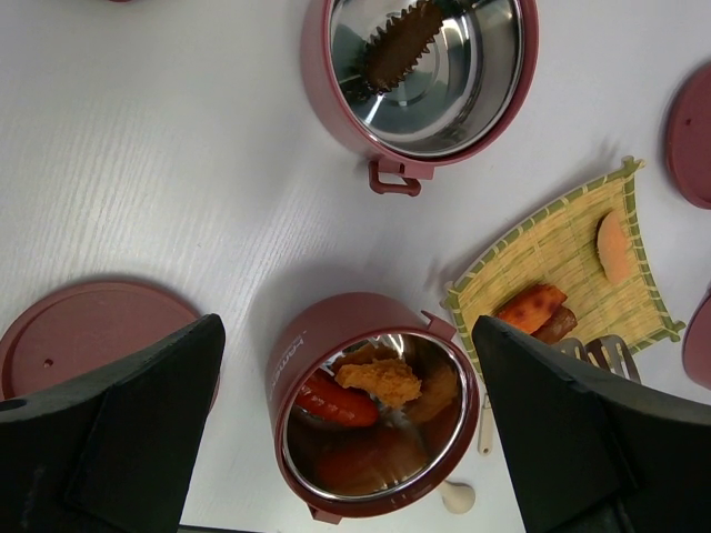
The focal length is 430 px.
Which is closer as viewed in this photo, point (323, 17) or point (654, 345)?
point (323, 17)

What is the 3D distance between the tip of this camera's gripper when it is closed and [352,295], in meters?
0.188

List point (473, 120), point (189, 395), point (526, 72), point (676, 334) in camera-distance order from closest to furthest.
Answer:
point (189, 395), point (526, 72), point (473, 120), point (676, 334)

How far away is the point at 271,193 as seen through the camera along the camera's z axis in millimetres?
316

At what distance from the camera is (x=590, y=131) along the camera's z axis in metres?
0.385

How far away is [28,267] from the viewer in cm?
28.0

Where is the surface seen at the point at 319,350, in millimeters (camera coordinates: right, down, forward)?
(-23, 49, 269)

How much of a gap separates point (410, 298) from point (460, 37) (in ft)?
0.677

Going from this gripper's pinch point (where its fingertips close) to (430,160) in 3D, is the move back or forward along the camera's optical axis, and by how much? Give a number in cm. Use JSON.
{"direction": "forward", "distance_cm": 13.1}

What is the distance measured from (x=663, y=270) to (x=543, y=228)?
182 millimetres

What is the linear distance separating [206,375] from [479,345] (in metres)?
0.091

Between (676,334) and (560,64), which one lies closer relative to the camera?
(560,64)

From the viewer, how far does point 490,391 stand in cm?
13.7

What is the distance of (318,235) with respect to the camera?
13.19 inches

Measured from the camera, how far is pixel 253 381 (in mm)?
352

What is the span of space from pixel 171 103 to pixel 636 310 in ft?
1.553

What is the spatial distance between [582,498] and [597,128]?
1.279ft

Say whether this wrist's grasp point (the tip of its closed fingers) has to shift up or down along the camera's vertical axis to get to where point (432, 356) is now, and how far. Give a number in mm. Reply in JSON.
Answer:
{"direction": "down", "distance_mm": 48}

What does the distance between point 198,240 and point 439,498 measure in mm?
358

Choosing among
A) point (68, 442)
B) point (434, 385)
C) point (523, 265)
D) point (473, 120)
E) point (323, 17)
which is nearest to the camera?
point (68, 442)

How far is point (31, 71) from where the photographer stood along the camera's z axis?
0.254 meters

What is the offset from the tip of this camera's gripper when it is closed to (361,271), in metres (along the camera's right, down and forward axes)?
(0.005, -0.019, 0.205)

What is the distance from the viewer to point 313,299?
34.8 cm

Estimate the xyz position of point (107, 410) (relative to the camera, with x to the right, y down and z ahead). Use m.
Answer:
(-0.046, 0.026, 0.079)

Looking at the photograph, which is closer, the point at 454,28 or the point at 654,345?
the point at 454,28

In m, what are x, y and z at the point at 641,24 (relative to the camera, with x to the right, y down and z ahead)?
(0.247, -0.213, 0.372)

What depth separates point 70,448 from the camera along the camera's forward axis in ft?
0.227
